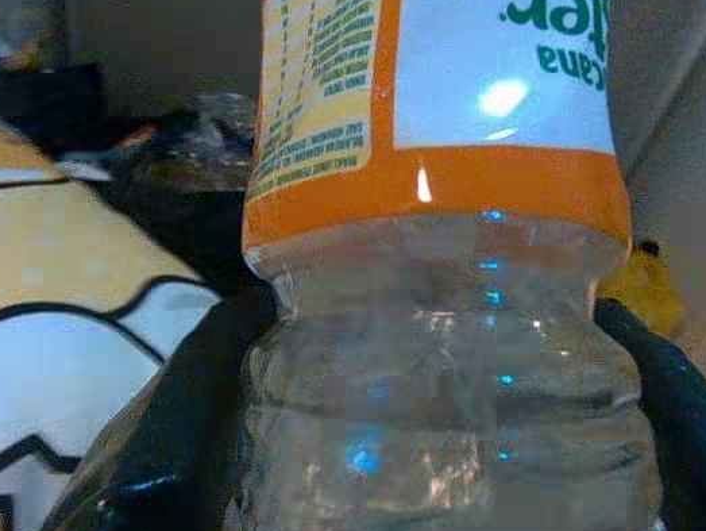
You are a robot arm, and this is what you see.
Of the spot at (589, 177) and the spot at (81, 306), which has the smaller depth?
spot at (589, 177)

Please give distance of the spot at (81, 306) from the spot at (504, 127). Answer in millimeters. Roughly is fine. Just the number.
239

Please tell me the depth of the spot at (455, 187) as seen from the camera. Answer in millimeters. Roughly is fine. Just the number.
62

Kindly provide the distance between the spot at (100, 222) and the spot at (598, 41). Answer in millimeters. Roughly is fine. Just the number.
299

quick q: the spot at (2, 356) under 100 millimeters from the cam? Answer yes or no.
No.

